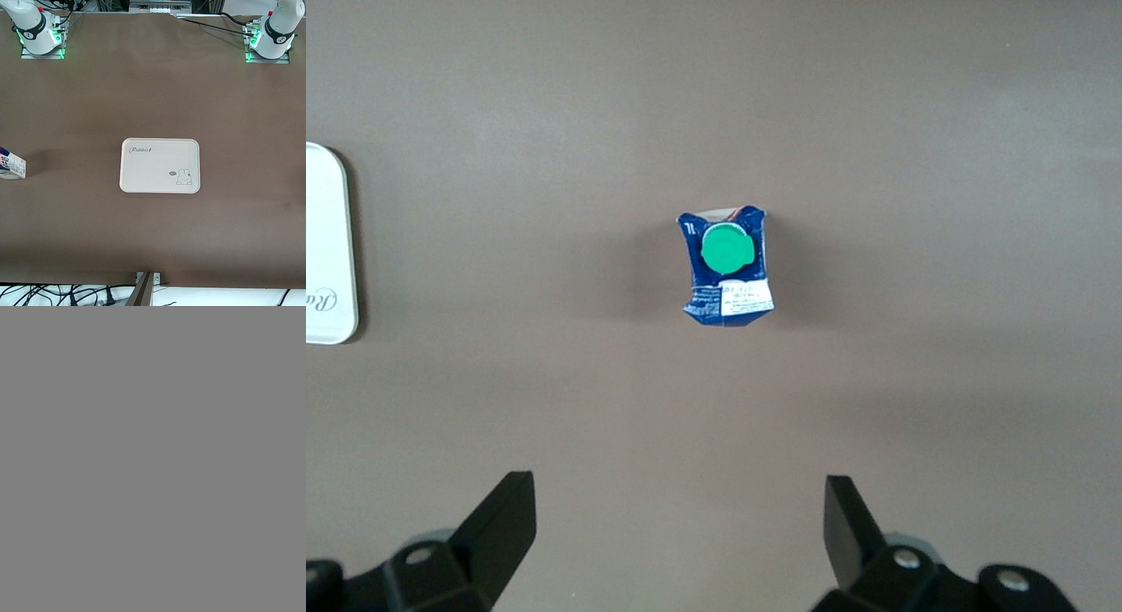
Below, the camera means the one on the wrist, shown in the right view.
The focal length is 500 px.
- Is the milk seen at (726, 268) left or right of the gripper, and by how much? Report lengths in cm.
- right by 1.9 centimeters
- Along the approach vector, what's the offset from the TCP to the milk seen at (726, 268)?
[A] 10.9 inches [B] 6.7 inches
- [B] 6.7 inches
